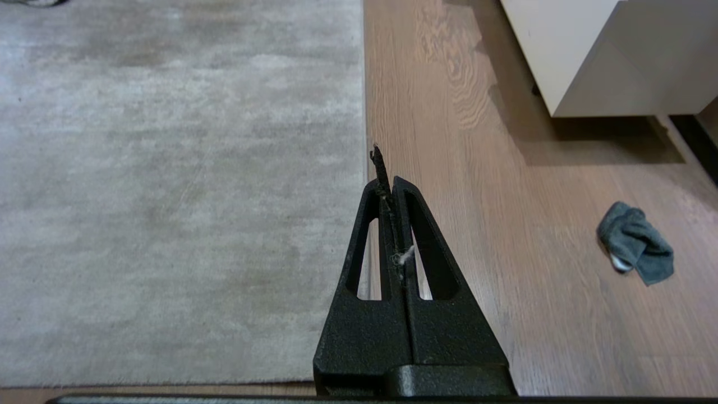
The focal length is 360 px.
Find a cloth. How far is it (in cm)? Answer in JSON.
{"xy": [635, 243], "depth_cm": 79.9}
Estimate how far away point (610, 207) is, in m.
0.882
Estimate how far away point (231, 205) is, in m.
0.903
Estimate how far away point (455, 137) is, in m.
1.018
